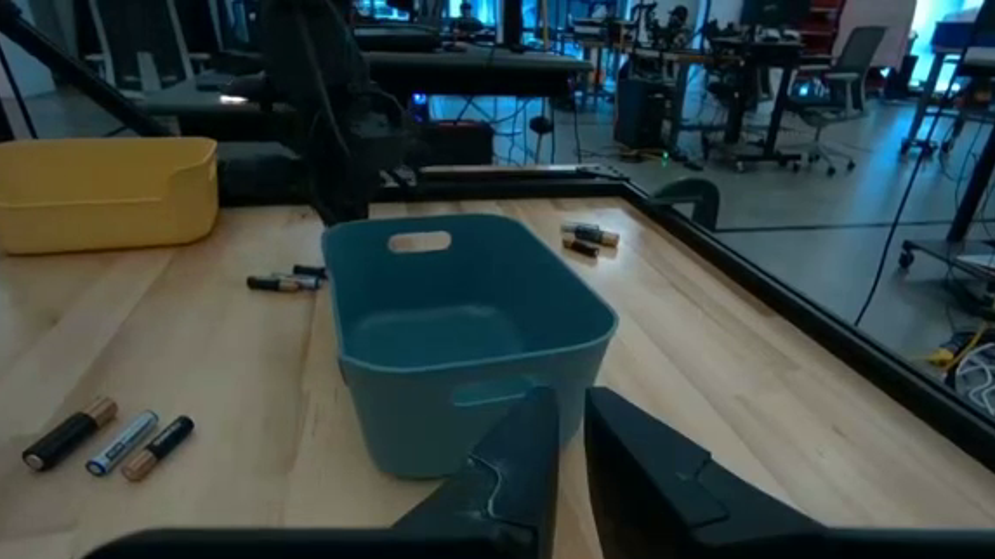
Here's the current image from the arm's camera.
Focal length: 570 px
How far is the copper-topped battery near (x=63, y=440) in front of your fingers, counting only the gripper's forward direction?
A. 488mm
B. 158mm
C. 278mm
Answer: B. 158mm
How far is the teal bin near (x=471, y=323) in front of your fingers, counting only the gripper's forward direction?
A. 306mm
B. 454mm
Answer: A. 306mm
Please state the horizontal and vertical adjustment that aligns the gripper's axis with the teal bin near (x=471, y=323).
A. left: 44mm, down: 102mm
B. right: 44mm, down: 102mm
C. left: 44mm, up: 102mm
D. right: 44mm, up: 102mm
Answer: A. left: 44mm, down: 102mm
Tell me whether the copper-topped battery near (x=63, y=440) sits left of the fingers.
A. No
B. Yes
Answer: B. Yes
